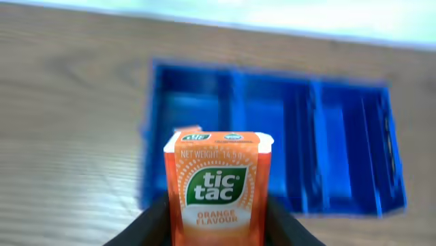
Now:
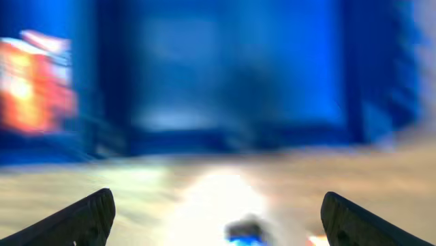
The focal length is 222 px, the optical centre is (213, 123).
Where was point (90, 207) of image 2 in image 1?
on the gripper
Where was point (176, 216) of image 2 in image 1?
out of view
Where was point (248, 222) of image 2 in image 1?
out of view
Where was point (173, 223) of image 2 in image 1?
out of view
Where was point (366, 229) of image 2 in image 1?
on the gripper
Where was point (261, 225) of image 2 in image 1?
out of view
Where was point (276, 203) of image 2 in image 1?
out of view
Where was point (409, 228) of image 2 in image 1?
out of view
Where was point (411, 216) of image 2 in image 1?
out of view
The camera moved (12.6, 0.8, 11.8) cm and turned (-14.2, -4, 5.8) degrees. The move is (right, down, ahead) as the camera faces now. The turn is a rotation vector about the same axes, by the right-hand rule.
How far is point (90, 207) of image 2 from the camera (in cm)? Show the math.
Same point in image 1: it moves with the camera, so can't triangulate
Depth ≈ 8.5 cm
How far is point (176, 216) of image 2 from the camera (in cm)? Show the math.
Same point in image 1: out of view, so can't triangulate
Depth ≈ 19.6 cm
